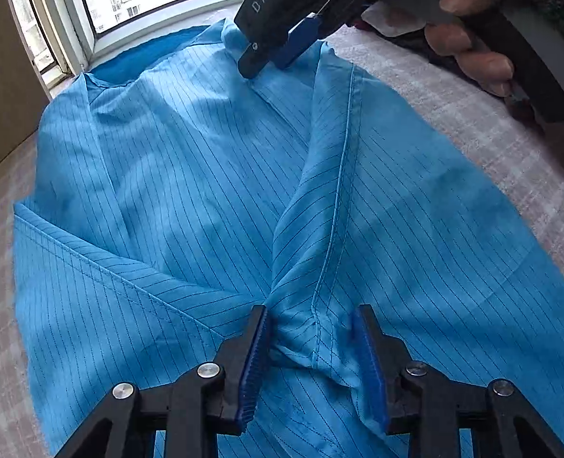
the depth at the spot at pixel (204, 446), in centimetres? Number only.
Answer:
5.2
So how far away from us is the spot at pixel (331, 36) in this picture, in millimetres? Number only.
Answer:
275
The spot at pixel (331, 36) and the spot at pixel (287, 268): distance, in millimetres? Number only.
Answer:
278
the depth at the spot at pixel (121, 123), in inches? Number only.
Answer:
7.9
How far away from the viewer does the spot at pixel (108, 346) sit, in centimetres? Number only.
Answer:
11.2
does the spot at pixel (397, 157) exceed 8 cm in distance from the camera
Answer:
yes
